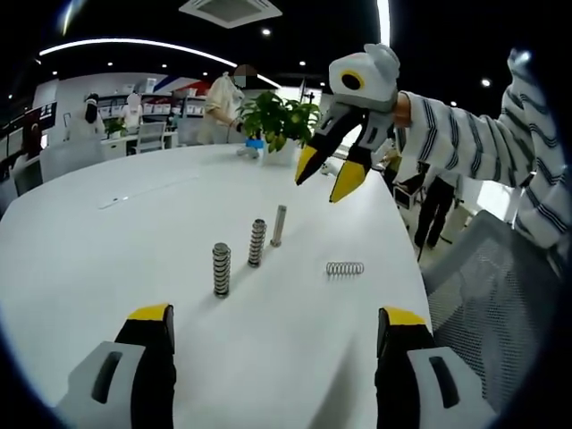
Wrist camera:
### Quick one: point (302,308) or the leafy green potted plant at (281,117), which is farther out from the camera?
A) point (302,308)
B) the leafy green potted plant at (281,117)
B

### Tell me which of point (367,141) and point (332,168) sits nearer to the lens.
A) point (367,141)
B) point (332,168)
A

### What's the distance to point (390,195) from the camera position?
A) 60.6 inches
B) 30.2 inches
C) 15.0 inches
B

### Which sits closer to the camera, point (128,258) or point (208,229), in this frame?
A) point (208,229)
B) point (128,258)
B

